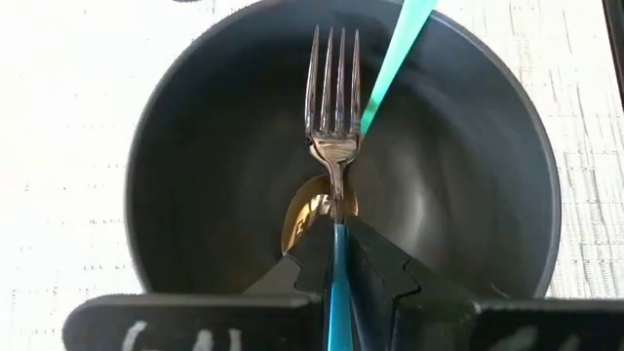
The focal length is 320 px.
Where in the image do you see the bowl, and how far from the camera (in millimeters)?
[195,175], 128 millimeters

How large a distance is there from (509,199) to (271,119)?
107 millimetres

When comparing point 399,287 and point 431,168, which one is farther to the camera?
point 431,168

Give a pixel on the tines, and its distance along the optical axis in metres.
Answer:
[328,86], 0.124 metres

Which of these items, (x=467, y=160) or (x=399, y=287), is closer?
(x=399, y=287)

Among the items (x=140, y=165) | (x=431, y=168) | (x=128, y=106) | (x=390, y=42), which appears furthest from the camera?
(x=128, y=106)

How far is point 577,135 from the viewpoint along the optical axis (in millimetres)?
190

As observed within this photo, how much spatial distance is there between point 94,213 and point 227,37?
0.125 metres

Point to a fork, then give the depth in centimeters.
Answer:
[334,148], 11.9 centimeters

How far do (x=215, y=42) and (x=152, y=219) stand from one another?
66mm

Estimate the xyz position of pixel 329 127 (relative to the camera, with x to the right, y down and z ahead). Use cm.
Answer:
(0.6, -2.0, 12.4)

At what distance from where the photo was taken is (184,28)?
0.619 ft

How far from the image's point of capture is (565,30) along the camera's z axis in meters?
0.202

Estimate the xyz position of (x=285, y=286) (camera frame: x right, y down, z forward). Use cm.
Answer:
(-0.6, 2.1, 6.1)

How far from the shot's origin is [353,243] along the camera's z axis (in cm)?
8.7

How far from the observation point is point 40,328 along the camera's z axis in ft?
0.523

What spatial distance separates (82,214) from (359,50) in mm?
166

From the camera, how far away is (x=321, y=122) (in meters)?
0.121

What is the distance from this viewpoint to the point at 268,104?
0.146 meters

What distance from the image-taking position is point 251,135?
148 mm
